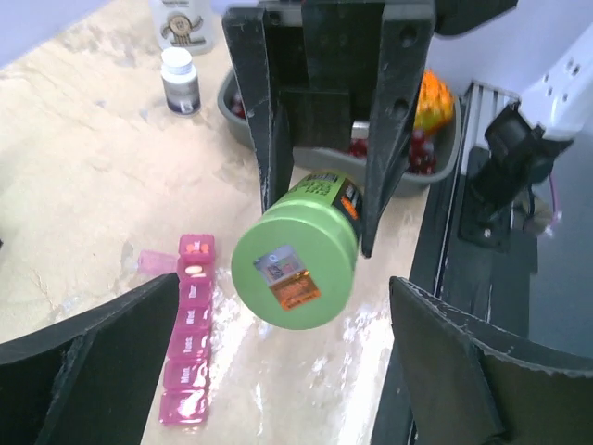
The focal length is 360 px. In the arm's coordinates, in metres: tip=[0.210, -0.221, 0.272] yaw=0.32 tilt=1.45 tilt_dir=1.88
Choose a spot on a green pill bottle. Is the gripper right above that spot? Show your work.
Green pill bottle: at (293, 263)
Going straight down, the gripper lands at: (282, 285)
Offset right in the picture ≈ 0.003 m
Offset up in the picture ≈ 0.002 m
Picture right, in the arm's axes = (cos(yaw), sin(yaw)) = (cos(0.32), sin(0.32)) = (0.949, 0.315)
Picture up, in the arm's axes = (-sin(yaw), cos(yaw)) = (-0.315, 0.949)
Move = offset right × picture right + offset up × picture up = 0.003 × (0.949, 0.315) + 0.002 × (-0.315, 0.949) = (0.002, 0.003) m
Target = tip + move = (0.210, -0.221) + (0.002, 0.003) = (0.212, -0.218) m
Length of the move = √(0.002² + 0.003²) = 0.004 m
Lined up (within 0.02 m)? 0.004 < 0.02, so yes
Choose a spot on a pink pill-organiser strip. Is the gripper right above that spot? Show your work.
Pink pill-organiser strip: at (186, 380)
Going straight down, the gripper lands at: (282, 285)
Offset right in the picture ≈ -0.078 m
Offset up in the picture ≈ 0.008 m (measured parallel to the ground, though from here the point appears below the landing spot)
Picture right, in the arm's axes = (cos(yaw), sin(yaw)) = (cos(0.32), sin(0.32)) = (0.949, 0.315)
Picture up, in the arm's axes = (-sin(yaw), cos(yaw)) = (-0.315, 0.949)
Move = offset right × picture right + offset up × picture up = -0.078 × (0.949, 0.315) + 0.008 × (-0.315, 0.949) = (-0.077, -0.017) m
Target = tip + move = (0.210, -0.221) + (-0.077, -0.017) = (0.133, -0.238) m
Length of the move = √((-0.077)² + (-0.017)²) = 0.079 m
Lined up (within 0.02 m)? 0.079 ≥ 0.02, so no
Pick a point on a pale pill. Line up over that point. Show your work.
Pale pill: at (192, 269)
Going straight down, the gripper lands at: (282, 285)
Offset right in the picture ≈ -0.095 m
Offset up in the picture ≈ 0.133 m
Picture right, in the arm's axes = (cos(yaw), sin(yaw)) = (cos(0.32), sin(0.32)) = (0.949, 0.315)
Picture up, in the arm's axes = (-sin(yaw), cos(yaw)) = (-0.315, 0.949)
Move = offset right × picture right + offset up × picture up = -0.095 × (0.949, 0.315) + 0.133 × (-0.315, 0.949) = (-0.132, 0.096) m
Target = tip + move = (0.210, -0.221) + (-0.132, 0.096) = (0.078, -0.125) m
Length of the move = √((-0.132)² + 0.096²) = 0.163 m
Lined up before the move (within 0.02 m)? 0.163 ≥ 0.02, so no
